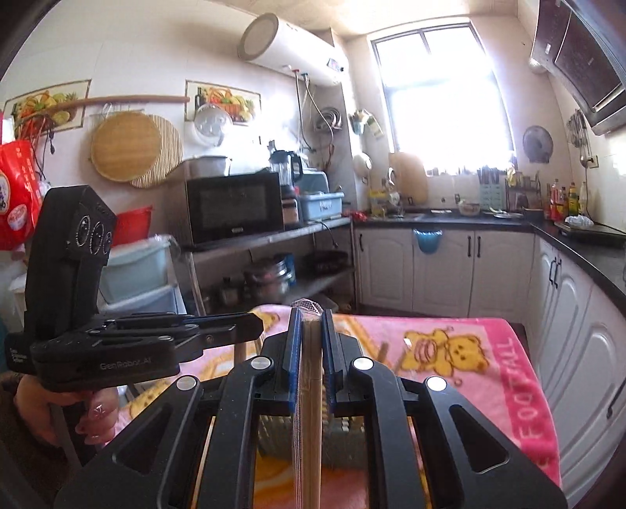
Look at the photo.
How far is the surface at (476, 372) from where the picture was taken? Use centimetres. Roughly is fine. 36 cm
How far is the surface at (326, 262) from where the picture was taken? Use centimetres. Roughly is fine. 156 cm
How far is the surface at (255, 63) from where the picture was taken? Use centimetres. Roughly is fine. 124 cm
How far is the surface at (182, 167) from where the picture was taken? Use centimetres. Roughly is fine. 82 cm
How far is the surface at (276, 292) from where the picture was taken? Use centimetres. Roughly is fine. 116 cm
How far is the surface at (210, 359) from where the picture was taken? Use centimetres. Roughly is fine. 54 cm
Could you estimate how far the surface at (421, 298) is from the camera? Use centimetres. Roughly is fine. 149 cm
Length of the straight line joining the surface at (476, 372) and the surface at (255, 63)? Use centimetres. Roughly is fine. 195 cm
